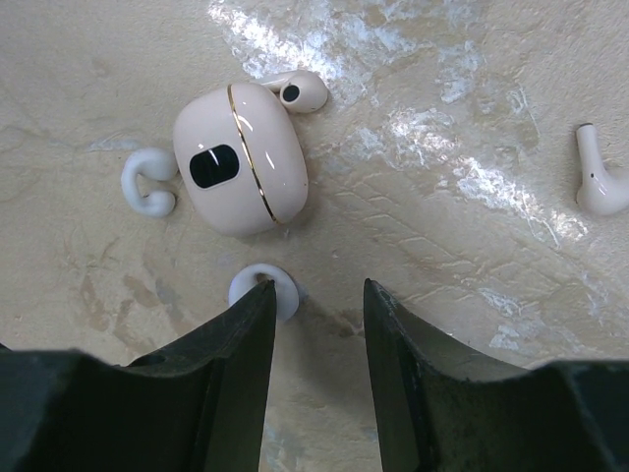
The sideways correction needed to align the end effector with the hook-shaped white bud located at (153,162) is 6.3 cm left.
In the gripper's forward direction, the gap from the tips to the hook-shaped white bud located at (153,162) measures 3.5 cm.
